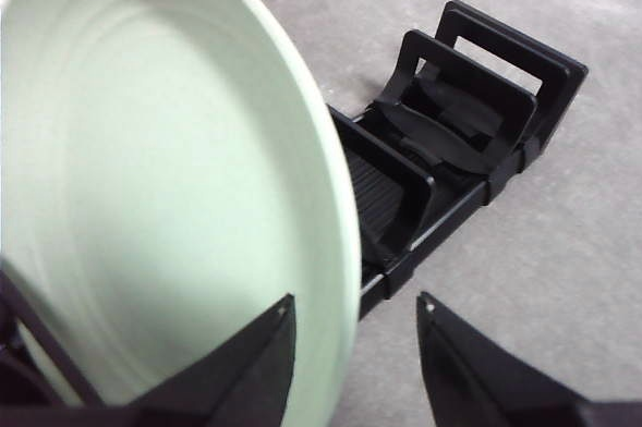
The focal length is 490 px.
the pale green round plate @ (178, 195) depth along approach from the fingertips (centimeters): 6.1
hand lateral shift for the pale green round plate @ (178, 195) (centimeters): 6.7 left
